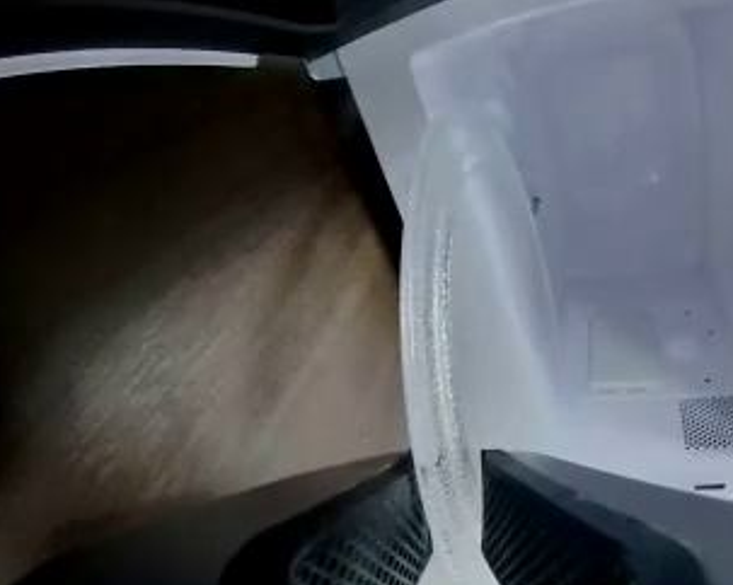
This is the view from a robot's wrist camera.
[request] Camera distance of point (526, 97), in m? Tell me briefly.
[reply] The estimated depth of point (526, 97) from the camera is 0.322 m.
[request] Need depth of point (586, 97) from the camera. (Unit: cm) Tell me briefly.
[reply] The distance between the lens and point (586, 97) is 29.7 cm.
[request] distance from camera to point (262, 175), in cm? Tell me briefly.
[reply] Point (262, 175) lies at roughly 13.1 cm from the camera.
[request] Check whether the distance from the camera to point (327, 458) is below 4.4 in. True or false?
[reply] false
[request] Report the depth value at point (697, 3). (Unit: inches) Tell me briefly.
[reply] Point (697, 3) is at a depth of 6.3 in.
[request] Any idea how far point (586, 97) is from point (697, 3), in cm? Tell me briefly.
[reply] Measured in 3D, the distance from point (586, 97) to point (697, 3) is 14.3 cm.
